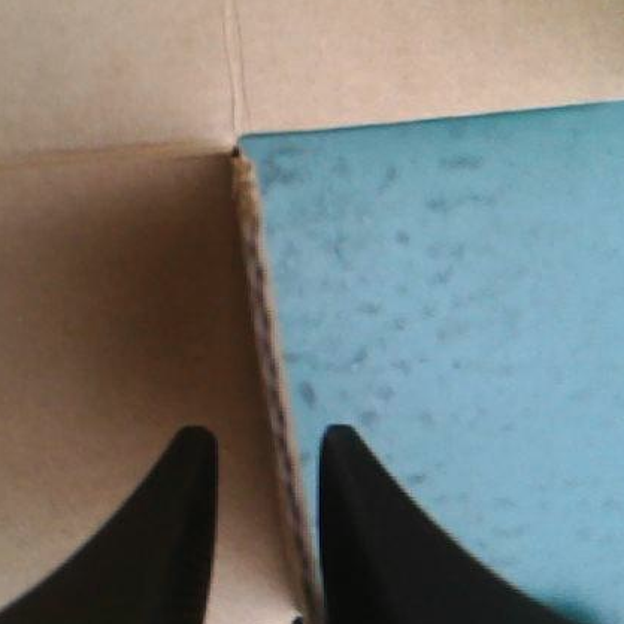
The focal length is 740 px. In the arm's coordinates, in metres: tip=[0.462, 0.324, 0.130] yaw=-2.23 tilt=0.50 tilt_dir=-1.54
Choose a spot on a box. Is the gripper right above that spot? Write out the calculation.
Box: pixel (11, 284)
Spot straight below the gripper: (197, 432)
Gap right in the picture ≈ -0.037 m
Gap up in the picture ≈ 0.031 m
Picture right, in the arm's axes = (cos(yaw), sin(yaw)) = (cos(-2.23), sin(-2.23)) = (-0.612, -0.790)
Picture up, in the arm's axes = (-sin(yaw), cos(yaw)) = (0.790, -0.612)
Move = gap right × picture right + gap up × picture up = -0.037 × (-0.612, -0.790) + 0.031 × (0.790, -0.612) = (0.047, 0.010) m
Target = tip + move = (0.462, 0.324) + (0.047, 0.010) = (0.509, 0.334) m
Length of the move = √(0.047² + 0.010²) = 0.048 m
Lined up (within 0.02 m)? 0.048 ≥ 0.02, so no
